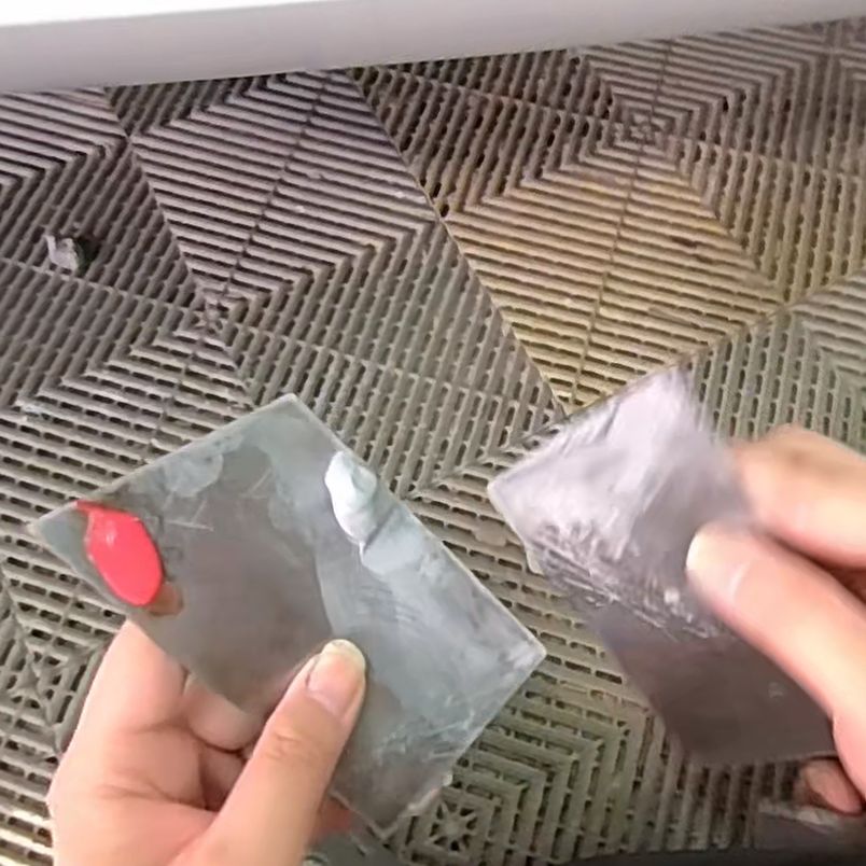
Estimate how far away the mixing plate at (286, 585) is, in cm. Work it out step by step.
Opposite edges: (113, 481), (449, 784)
True size ≈ 13.1 cm
Apparent size = sqrt((449 - 113)^2 + (784 - 481)^2) = 452 px
Focal length ≈ 810 px
Depth = focal length * true size / apparent size = 810 * 13.1 / 452 = 23.5 cm
